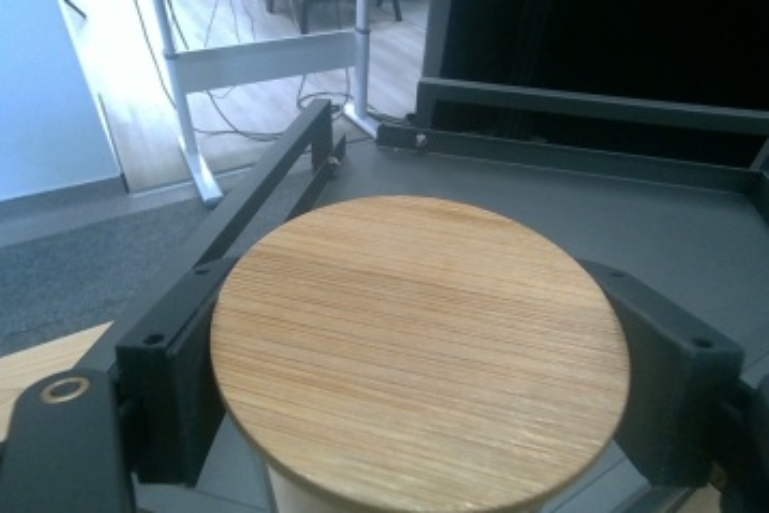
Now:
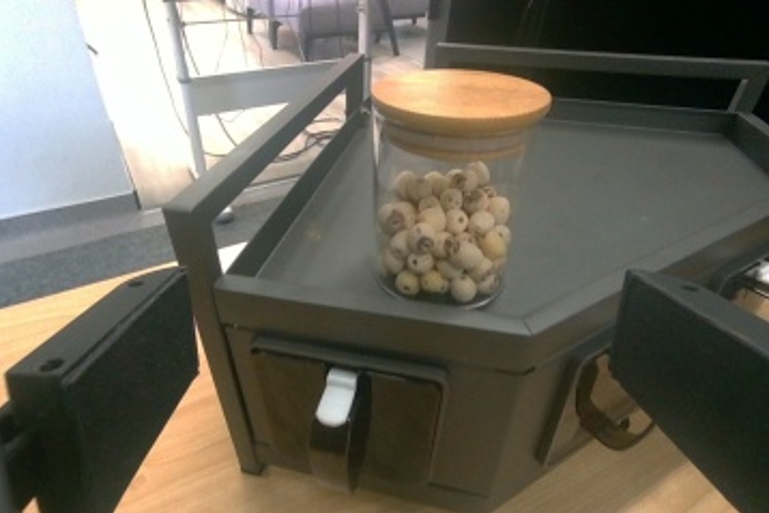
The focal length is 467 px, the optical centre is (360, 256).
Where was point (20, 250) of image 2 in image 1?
[5, 236]
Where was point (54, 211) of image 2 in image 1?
[39, 195]
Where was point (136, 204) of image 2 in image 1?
[124, 187]
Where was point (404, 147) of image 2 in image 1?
hidden
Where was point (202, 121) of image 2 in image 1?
[192, 98]
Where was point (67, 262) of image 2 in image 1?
[54, 250]
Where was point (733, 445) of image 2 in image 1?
on the gripper
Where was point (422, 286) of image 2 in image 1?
hidden
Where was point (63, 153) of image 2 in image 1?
[45, 136]
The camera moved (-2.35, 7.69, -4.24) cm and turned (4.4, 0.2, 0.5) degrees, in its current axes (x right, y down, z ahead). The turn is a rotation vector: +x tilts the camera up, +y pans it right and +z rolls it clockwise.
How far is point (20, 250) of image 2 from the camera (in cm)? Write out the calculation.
In image 1: (5, 236)
Lens distortion: small
Without the rotation = (5, 236) rotated by (-4.4, -0.2, -0.5) degrees = (2, 275)
Parallax in y = 275 − 250 = 25 px
Pixels from centre = 275 − 256 = 19 px
Depth = (focal length × move down − pixels from centre × move ahead) ÷ parallax = (467 × 7.69 − 19 × (-4.24)) ÷ 25 = (3591.23 − (-80.56)) ÷ 25 = 3671.79 ÷ 25 = 146.9 cm
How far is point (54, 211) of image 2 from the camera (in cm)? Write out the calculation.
In image 1: (39, 195)
Lens distortion: small
Without the rotation = (39, 195) rotated by (-4.4, -0.2, -0.5) degrees = (38, 234)
Parallax in y = 234 − 211 = 23 px
Pixels from centre = 234 − 256 = -22 px
Depth = (focal length × move down − pixels from centre × move ahead) ÷ parallax = (467 × 7.69 − (-22) × (-4.24)) ÷ 23 = (3591.23 − 93.28) ÷ 23 = 3497.95 ÷ 23 = 152.1 cm
